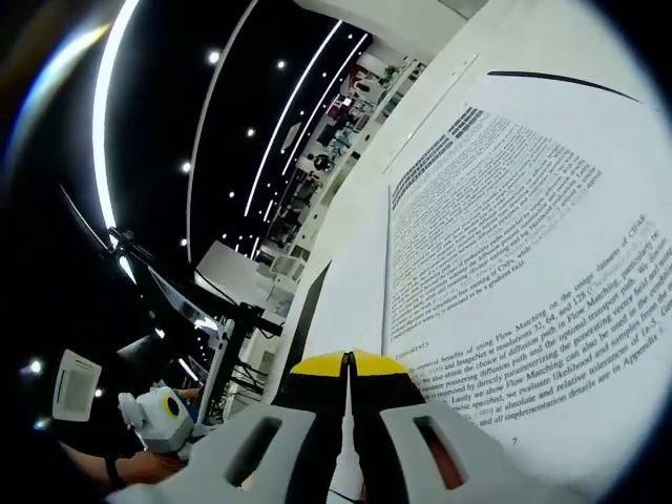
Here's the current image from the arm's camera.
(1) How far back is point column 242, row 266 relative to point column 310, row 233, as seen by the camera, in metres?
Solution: 1.521
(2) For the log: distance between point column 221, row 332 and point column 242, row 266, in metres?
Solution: 4.363
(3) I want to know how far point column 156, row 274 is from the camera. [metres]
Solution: 0.376
